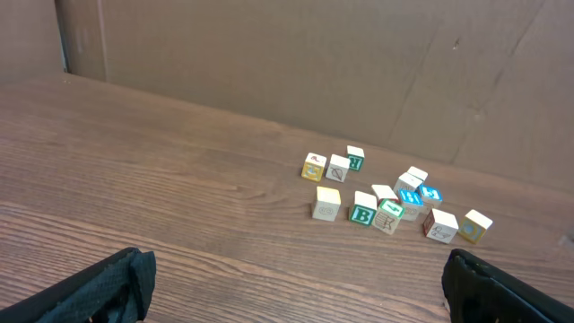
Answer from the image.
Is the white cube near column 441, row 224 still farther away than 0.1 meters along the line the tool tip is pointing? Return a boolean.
True
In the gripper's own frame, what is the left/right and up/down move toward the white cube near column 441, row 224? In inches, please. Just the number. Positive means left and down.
[-7.9, 6.6]
